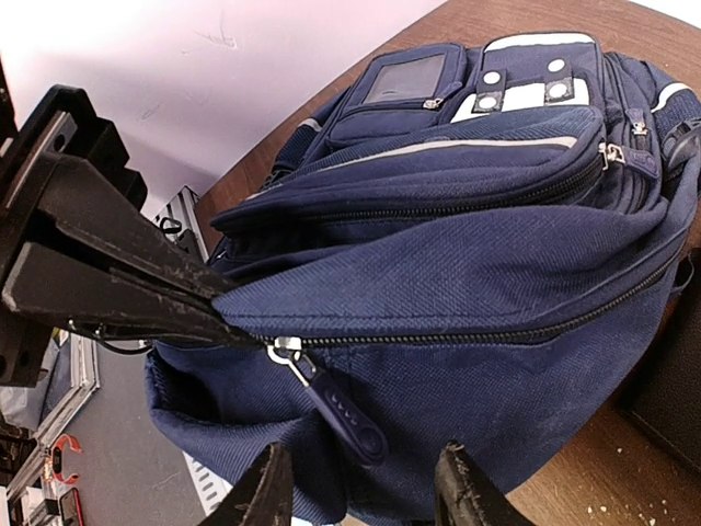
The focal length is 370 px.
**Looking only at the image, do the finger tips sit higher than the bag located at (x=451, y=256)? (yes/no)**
no

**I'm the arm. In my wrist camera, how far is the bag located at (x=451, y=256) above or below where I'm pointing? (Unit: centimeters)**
up 5.5 centimetres

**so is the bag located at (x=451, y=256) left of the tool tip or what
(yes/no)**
no

